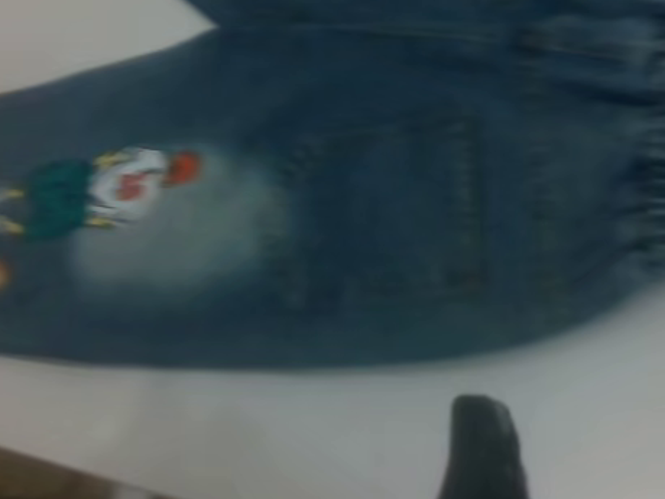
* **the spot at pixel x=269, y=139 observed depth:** 540mm
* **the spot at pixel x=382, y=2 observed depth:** 560mm
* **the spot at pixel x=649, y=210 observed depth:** 447mm
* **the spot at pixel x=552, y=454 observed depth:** 418mm
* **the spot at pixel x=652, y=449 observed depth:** 406mm
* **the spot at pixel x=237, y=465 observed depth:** 461mm
